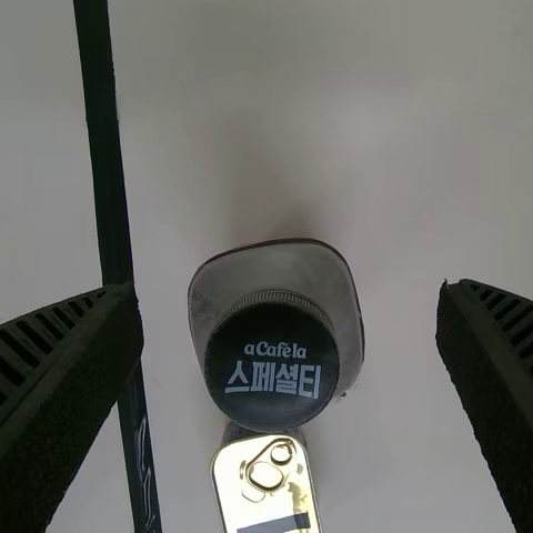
need width of the black cap
Reply in plain English.

Looks like 0.04 metres.

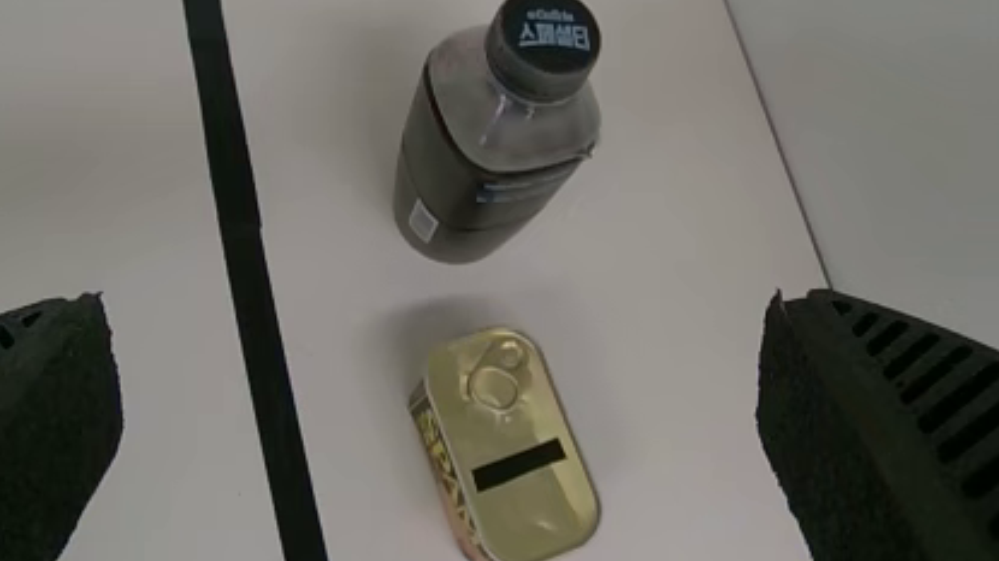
need width of the bottle
Reply in plain English.

Looks like 0.07 metres.

